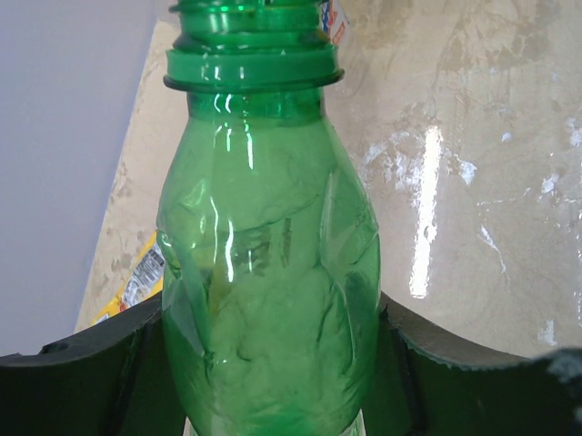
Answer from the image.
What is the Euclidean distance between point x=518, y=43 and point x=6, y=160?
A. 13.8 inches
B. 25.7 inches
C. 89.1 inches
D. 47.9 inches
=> B. 25.7 inches
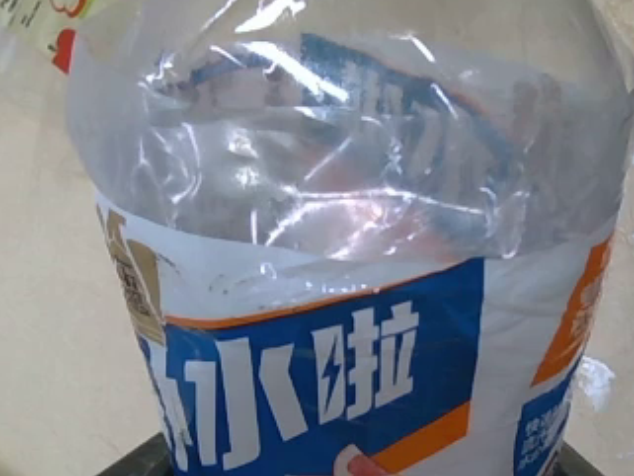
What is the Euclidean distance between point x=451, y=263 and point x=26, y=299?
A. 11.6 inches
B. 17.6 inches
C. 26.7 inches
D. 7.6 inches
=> B. 17.6 inches
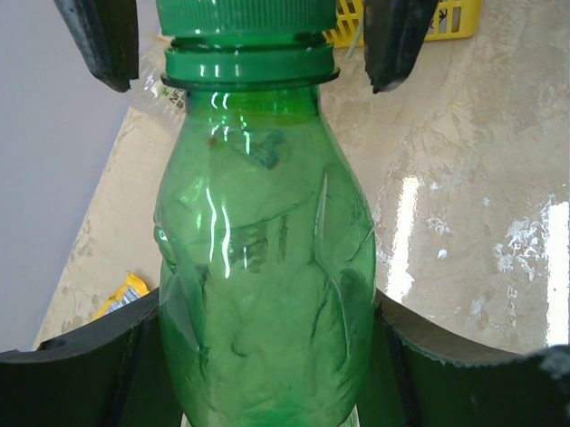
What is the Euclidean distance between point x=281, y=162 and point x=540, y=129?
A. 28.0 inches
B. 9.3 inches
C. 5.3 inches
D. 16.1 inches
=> D. 16.1 inches
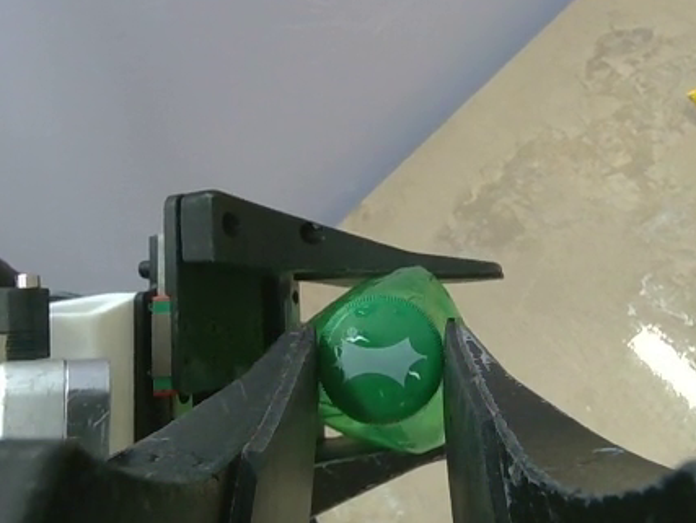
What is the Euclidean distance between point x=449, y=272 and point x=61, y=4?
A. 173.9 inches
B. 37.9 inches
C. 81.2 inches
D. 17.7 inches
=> D. 17.7 inches
